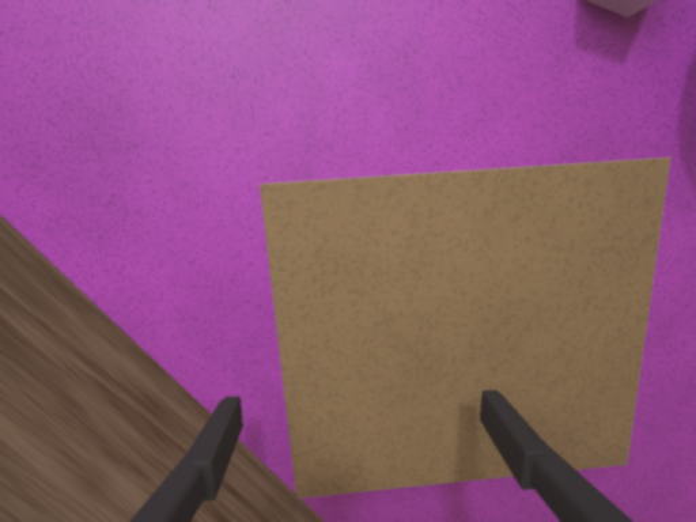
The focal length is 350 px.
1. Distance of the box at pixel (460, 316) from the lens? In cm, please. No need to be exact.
The depth of the box at pixel (460, 316) is 17 cm.
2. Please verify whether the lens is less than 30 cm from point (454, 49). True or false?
True.
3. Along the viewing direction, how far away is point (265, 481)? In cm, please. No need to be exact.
From where the picture was taken, point (265, 481) is about 52 cm away.
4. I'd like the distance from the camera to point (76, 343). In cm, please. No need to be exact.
Point (76, 343) is at a depth of 41 cm.
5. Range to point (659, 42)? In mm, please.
The z-distance from the camera to point (659, 42) is 168 mm.
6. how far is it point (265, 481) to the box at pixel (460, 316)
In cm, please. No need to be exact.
Point (265, 481) and the box at pixel (460, 316) are 50 cm apart.
